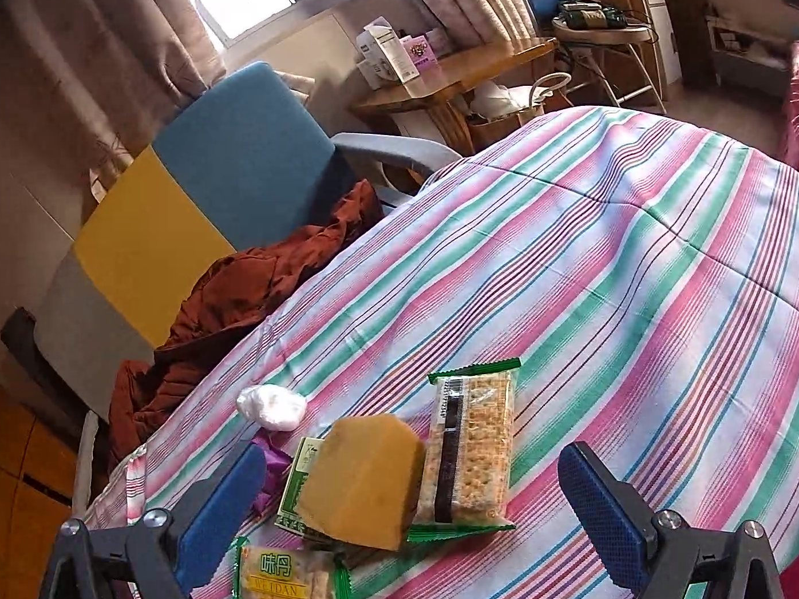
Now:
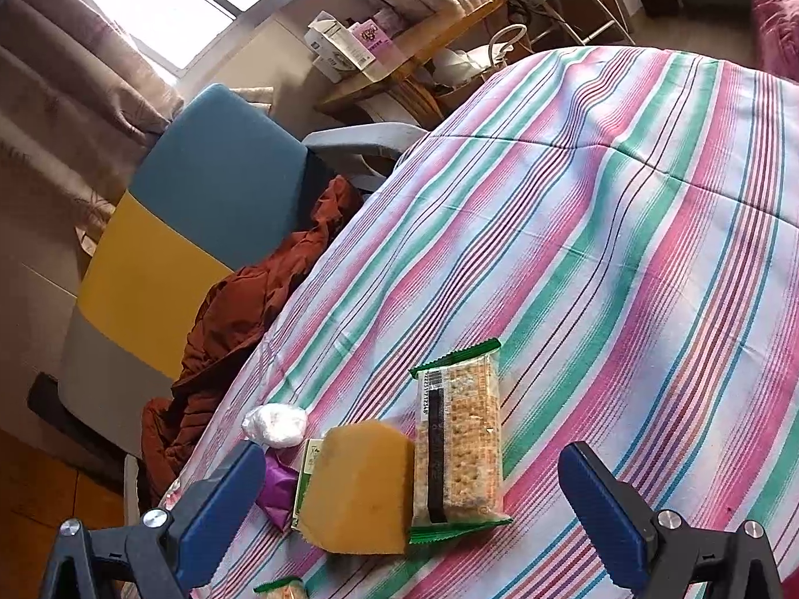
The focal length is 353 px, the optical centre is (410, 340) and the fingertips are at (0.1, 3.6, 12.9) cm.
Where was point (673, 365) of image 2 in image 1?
[674, 405]
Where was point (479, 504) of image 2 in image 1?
[488, 508]
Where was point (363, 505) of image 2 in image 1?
[370, 496]
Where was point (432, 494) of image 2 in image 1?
[440, 493]
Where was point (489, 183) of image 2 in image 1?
[522, 218]
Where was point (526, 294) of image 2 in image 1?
[547, 325]
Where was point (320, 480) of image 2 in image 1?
[325, 467]
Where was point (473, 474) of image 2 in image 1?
[484, 479]
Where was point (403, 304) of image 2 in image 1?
[424, 313]
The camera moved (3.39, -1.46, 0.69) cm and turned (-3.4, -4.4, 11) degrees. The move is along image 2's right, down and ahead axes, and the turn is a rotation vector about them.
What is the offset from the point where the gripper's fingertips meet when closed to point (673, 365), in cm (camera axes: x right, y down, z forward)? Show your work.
Match in image 1: (674, 405)
Lens distortion: too large to triangulate
Depth by eye ≈ 13.6 cm
Right of the camera ≈ 12.7 cm
Down from the camera ≈ 1.2 cm
From the fingertips = (right, down, depth) - fingertips = (12.7, 1.2, 13.6) - (0.1, 3.6, 12.9) = (12.6, -2.4, 0.7) cm
Between the fingers? no
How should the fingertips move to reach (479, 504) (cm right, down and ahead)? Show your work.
Match in image 1: (488, 508)
Lens distortion: too large to triangulate
Depth by eye ≈ 16.0 cm
Right of the camera ≈ 3.4 cm
Down from the camera ≈ 8.2 cm
From the fingertips = (right, down, depth) - fingertips = (3.4, 8.2, 16.0) - (0.1, 3.6, 12.9) = (3.3, 4.6, 3.1) cm
Between the fingers? no
